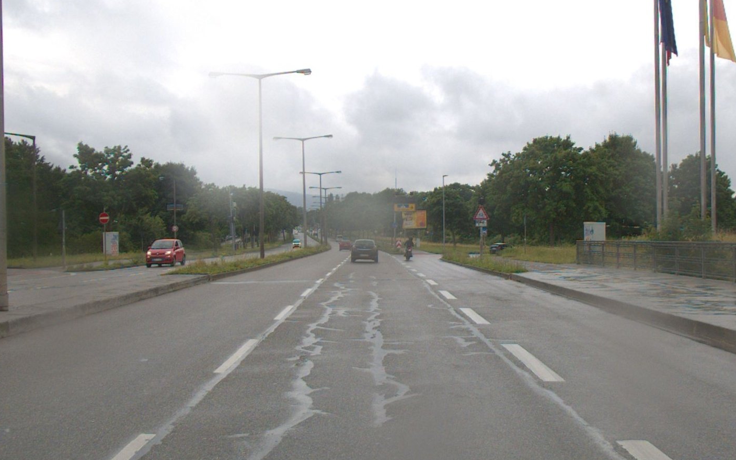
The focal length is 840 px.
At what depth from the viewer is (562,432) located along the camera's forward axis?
264 inches

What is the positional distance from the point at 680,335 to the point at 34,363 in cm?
949

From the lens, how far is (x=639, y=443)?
6.31 meters

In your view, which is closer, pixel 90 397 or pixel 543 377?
pixel 90 397

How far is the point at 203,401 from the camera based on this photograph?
304 inches

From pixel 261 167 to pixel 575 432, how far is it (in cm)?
4091

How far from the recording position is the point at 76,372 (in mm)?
9123

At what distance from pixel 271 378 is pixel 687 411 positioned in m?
4.20

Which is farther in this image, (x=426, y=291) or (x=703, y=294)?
(x=426, y=291)

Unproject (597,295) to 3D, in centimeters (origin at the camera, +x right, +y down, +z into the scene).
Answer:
(545, 148, 1998)

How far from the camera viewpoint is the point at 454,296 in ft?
70.1

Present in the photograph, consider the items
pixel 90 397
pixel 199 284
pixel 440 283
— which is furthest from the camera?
pixel 440 283

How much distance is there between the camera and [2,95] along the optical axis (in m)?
13.6

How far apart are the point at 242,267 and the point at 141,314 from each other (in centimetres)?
1924

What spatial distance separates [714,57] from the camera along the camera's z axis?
55828 mm

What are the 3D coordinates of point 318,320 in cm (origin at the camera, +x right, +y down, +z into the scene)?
(-89, 154, 1519)

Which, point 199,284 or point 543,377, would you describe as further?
point 199,284

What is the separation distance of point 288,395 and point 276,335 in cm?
493

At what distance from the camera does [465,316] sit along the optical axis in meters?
16.1

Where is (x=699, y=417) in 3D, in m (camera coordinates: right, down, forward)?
(2.84, 1.54, 7.20)

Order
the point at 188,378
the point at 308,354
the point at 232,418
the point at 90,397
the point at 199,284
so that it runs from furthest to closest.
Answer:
1. the point at 199,284
2. the point at 308,354
3. the point at 188,378
4. the point at 90,397
5. the point at 232,418

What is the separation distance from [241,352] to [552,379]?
407 cm

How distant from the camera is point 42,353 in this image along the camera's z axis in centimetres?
1058
